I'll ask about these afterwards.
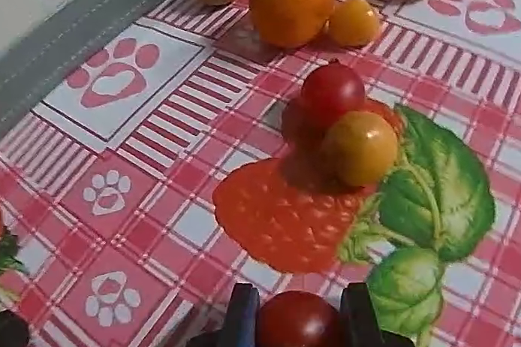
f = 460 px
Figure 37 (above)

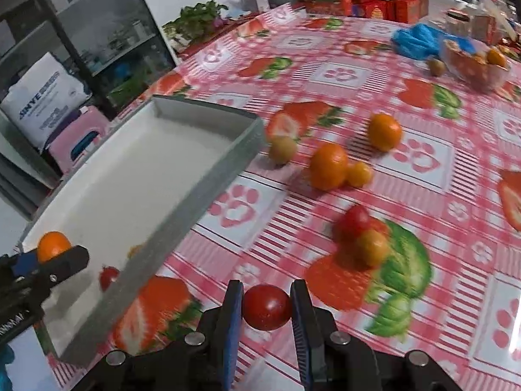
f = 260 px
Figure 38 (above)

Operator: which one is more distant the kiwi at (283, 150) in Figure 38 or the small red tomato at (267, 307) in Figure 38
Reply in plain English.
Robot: Of the two, the kiwi at (283, 150) in Figure 38 and the small red tomato at (267, 307) in Figure 38, the farther is the kiwi.
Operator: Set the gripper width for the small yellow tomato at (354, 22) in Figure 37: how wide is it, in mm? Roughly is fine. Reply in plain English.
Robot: Edge to edge, the small yellow tomato at (354, 22) in Figure 37 spans 21 millimetres.
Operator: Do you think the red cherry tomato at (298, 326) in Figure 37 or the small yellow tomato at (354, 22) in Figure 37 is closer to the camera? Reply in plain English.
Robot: Of the small yellow tomato at (354, 22) in Figure 37 and the red cherry tomato at (298, 326) in Figure 37, the one nearer the lens is the red cherry tomato.
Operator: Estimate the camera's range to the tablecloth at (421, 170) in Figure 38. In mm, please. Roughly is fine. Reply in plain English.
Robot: In camera coordinates, the tablecloth at (421, 170) in Figure 38 has a depth of 201 millimetres.
